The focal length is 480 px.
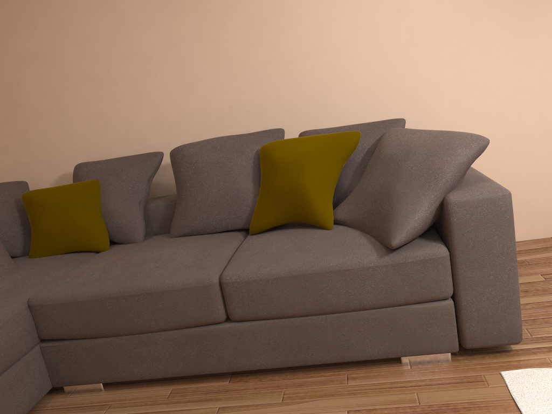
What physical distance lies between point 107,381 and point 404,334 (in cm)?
148

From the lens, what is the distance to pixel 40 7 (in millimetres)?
3460

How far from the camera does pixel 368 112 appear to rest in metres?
3.32

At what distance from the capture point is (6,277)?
8.81 feet

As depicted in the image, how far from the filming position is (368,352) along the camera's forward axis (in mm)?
2170

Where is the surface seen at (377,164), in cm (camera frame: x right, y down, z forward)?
(51, -21, 238)

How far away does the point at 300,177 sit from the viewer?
251 cm

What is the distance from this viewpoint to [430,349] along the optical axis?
2126mm

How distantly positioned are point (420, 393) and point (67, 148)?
3.06 metres

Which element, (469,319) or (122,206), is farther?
(122,206)

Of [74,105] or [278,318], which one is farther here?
[74,105]

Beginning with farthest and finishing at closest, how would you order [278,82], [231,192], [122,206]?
[278,82] > [122,206] > [231,192]

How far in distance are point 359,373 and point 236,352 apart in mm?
581

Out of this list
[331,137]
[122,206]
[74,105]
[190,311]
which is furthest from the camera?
[74,105]

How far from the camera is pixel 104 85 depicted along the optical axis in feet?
11.6

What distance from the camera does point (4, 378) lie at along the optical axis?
2166 mm

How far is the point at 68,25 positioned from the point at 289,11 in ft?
5.29

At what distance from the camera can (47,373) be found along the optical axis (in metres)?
2.44

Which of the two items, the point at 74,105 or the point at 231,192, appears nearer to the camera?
the point at 231,192

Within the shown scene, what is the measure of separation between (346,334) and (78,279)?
4.57ft

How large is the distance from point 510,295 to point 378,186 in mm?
733

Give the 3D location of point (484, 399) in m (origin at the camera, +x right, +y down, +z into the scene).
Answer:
(0.82, 0.75, 1.87)

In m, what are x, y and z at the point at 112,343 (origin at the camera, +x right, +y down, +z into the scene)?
(-0.80, 0.67, 2.35)
